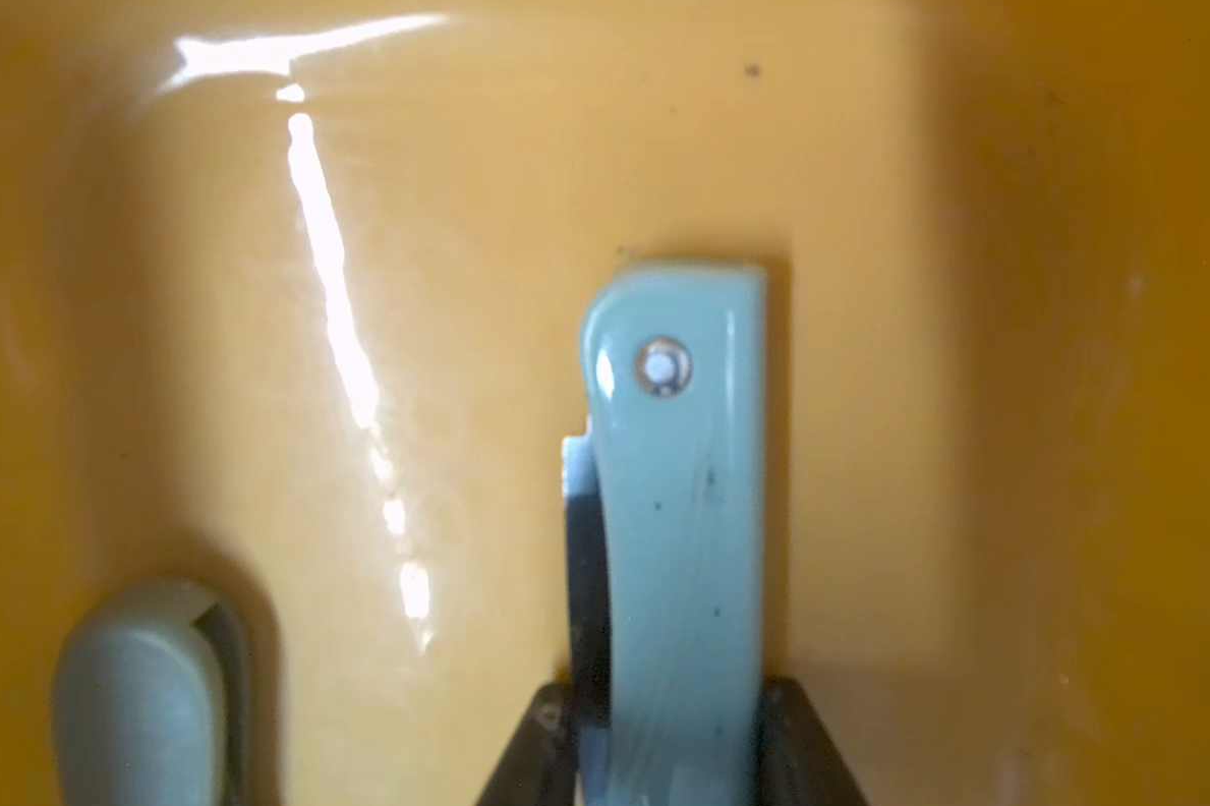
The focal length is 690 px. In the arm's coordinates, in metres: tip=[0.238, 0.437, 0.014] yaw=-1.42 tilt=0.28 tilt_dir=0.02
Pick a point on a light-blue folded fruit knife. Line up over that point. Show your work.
Light-blue folded fruit knife: at (682, 490)
Where the gripper would land: (654, 726)
Error right in the image ≈ 0.002 m
Error up in the image ≈ 0.036 m
Image right, in the arm's axes = (cos(yaw), sin(yaw)) = (cos(-1.42), sin(-1.42)) = (0.150, -0.989)
Image up, in the arm's axes = (-sin(yaw), cos(yaw)) = (0.989, 0.150)
Move = error right * image right + error up * image up = 0.002 * (0.150, -0.989) + 0.036 * (0.989, 0.150) = (0.036, 0.003) m
Target = tip + move = (0.238, 0.437) + (0.036, 0.003) = (0.274, 0.440) m
Length of the move = sqrt(0.036^2 + 0.003^2) = 0.036 m
Already lined up (within 0.02 m)? 0.036 >= 0.02, so no
